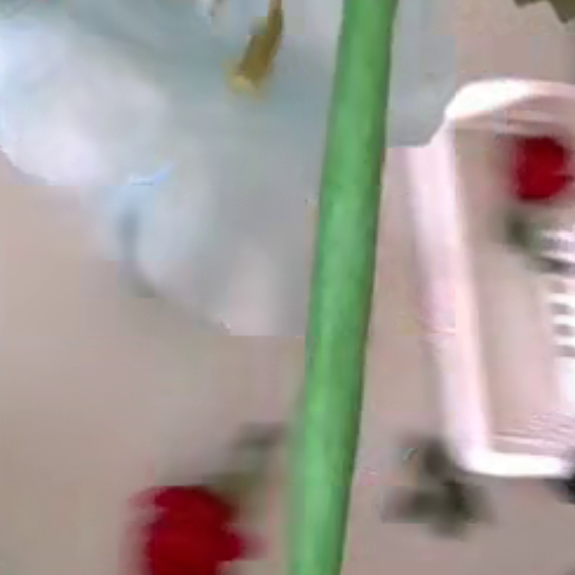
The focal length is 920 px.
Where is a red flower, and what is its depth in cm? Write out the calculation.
Location: (184, 540)
Endpoints: (139, 544), (252, 544)
Size in pixels = 252 − 139 = 113 px
True size ≈ 7.7 cm
Distance from the camera = focal length × true size ÷ size in pixels = 920 × 7.7 ÷ 113 = 62.7 cm
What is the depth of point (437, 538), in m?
0.885
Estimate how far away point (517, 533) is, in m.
0.988
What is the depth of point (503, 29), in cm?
104.3
